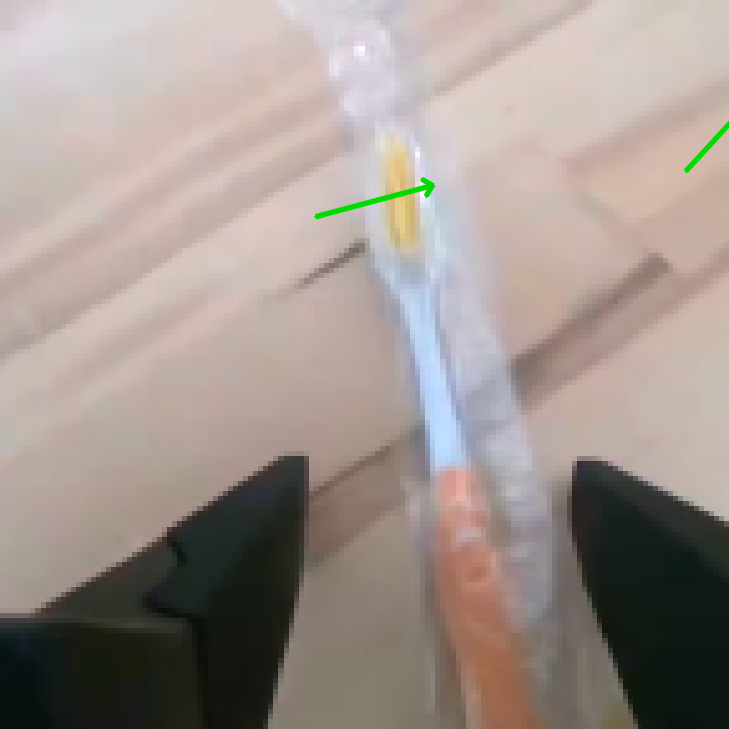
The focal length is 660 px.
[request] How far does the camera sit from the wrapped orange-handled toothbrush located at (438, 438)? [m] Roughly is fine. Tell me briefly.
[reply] It's 0.12 metres away.
